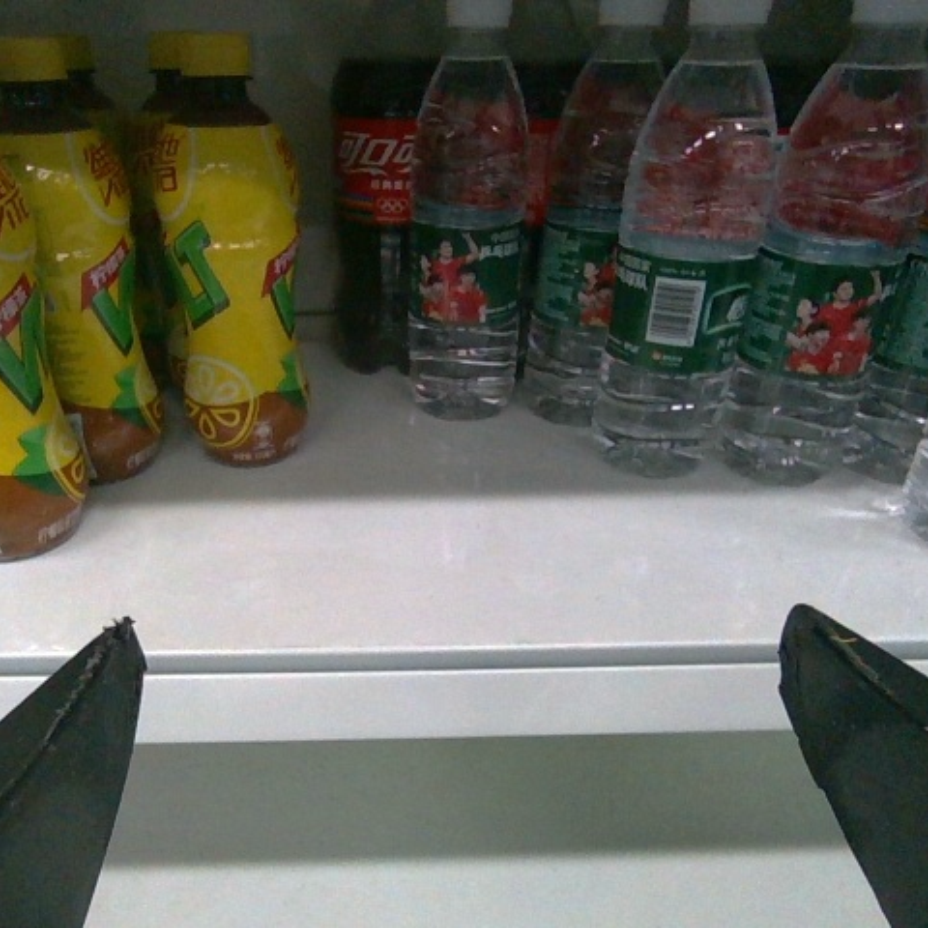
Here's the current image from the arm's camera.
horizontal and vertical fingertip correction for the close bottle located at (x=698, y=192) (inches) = right: 5, up: 0
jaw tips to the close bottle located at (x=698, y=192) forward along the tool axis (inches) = 11
